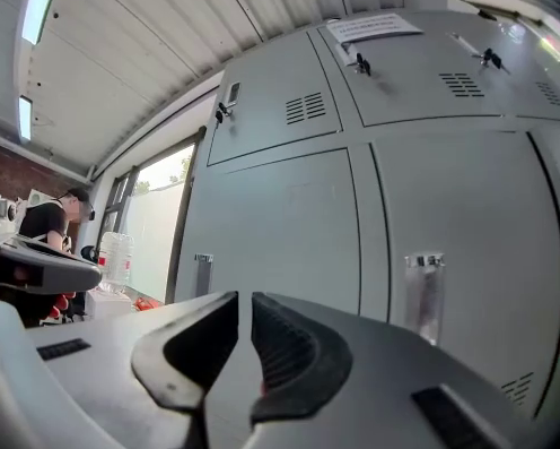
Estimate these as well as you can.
- Is pixel (191, 206) set back farther from the camera than pixel (356, 114)? (yes/no)
- Yes
- Range to pixel (163, 214)?
- 1.546 meters
- Is pixel (376, 299) farther from the camera than pixel (377, 180), or is it the other way around?
- Pixel (377, 180)
- what is distance between pixel (356, 114) and pixel (377, 180)
- 0.111 meters
- Determine the distance from pixel (376, 299) to pixel (163, 214).
- 1.928 meters
- Give the depth of pixel (272, 123) relative to the camera.
- 0.272 meters
